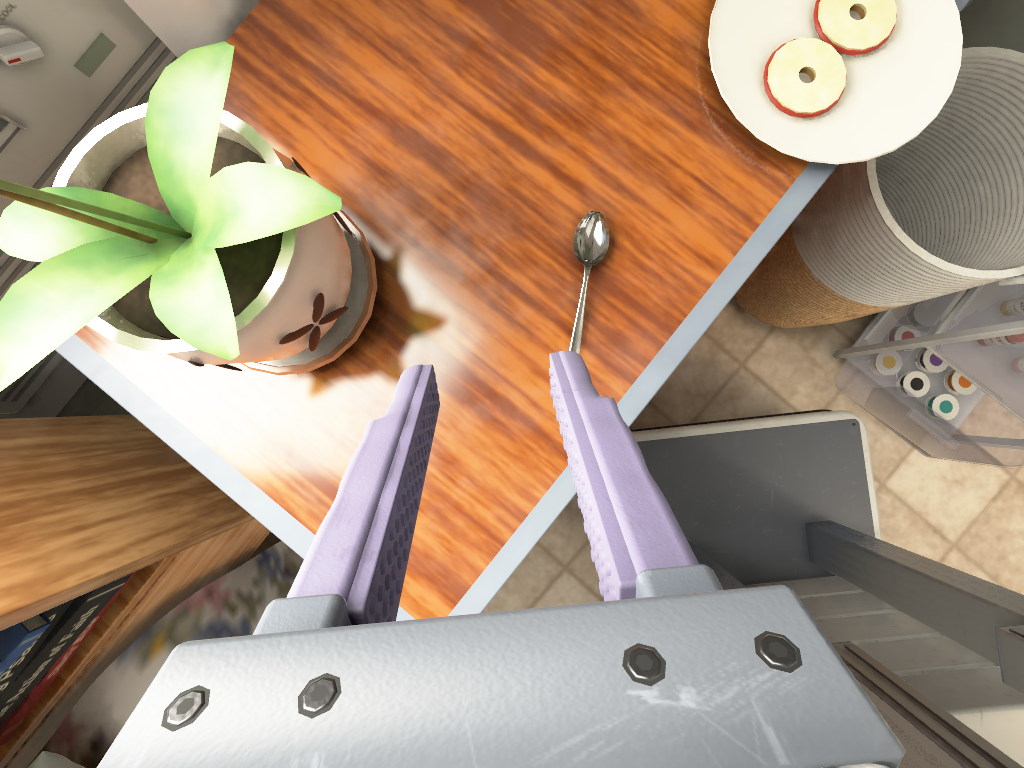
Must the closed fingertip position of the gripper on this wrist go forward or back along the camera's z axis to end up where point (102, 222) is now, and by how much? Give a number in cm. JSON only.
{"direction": "forward", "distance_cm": 5.3}

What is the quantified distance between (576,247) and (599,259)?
0.84 inches

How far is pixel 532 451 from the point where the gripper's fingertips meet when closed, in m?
0.217

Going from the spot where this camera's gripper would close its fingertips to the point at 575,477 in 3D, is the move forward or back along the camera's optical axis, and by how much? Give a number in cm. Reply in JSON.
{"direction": "back", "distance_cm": 4.8}

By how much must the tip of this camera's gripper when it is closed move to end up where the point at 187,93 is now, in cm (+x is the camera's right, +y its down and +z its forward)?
(-15.4, -14.2, 6.1)

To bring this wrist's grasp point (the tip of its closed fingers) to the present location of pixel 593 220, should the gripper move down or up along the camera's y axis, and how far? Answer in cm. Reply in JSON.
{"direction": "up", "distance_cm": 13.2}

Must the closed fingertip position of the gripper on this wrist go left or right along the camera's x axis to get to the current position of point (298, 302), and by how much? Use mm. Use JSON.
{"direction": "left", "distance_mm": 119}

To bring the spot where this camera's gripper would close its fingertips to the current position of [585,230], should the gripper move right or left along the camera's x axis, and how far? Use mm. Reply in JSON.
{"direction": "right", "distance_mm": 67}

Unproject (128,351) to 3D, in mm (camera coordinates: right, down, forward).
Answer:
(-320, -27, 386)

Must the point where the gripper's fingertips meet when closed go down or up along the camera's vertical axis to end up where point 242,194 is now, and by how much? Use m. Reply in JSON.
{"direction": "up", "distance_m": 0.091}

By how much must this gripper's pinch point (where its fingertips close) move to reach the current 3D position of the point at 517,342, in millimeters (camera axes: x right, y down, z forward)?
(11, -32, 211)

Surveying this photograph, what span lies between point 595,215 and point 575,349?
0.361 ft

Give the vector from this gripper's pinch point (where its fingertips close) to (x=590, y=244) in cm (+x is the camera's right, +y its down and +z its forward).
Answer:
(7.1, -11.3, 21.2)

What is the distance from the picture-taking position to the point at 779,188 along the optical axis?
380 mm

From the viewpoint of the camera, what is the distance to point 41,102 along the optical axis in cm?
42.0

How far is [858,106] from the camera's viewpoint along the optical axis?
14.79 inches

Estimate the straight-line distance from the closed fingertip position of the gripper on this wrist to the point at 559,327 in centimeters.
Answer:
22.1

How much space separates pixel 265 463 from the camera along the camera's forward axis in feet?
1.247

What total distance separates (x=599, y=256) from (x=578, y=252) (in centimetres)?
1.7

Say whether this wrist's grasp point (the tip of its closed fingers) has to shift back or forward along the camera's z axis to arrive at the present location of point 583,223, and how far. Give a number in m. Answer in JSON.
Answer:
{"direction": "forward", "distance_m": 0.208}
